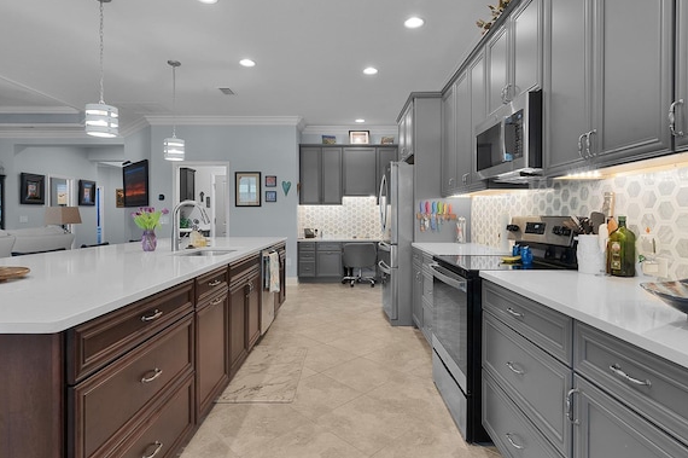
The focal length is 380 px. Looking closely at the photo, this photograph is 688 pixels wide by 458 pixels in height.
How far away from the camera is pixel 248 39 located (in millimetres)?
3714

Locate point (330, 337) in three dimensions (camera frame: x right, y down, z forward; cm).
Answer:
(-13, 108, 379)

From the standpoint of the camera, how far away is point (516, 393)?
5.25 ft

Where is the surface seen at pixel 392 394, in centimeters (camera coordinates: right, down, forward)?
(33, 112, 257)

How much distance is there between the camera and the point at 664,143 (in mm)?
1219

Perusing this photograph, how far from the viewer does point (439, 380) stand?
2.54 metres

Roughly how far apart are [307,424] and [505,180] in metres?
1.99

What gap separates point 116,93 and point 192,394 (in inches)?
199

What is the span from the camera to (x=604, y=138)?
1522 mm

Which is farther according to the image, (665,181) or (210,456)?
(210,456)

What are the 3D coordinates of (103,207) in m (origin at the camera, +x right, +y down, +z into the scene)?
(-6.67, -0.61, 10.69)

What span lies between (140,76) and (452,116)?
12.7 feet

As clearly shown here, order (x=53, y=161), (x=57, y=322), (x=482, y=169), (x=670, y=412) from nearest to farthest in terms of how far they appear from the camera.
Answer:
(x=670, y=412) → (x=57, y=322) → (x=482, y=169) → (x=53, y=161)

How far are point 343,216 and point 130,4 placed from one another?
4.75m

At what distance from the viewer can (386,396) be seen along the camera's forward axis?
2.54m

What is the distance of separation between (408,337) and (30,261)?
3001 millimetres

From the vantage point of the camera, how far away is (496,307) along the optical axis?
1.80m

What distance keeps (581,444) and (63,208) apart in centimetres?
875

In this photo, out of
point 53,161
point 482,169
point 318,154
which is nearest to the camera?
point 482,169

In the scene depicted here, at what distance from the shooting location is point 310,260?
6.74m

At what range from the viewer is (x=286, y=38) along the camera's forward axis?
3.67 m

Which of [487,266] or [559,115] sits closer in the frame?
[559,115]

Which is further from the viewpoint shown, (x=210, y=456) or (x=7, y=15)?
(x=7, y=15)
